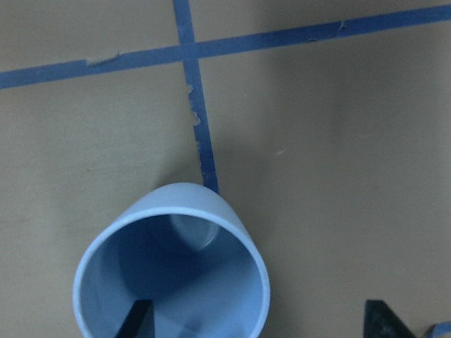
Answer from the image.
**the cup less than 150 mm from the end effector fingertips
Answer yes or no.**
yes

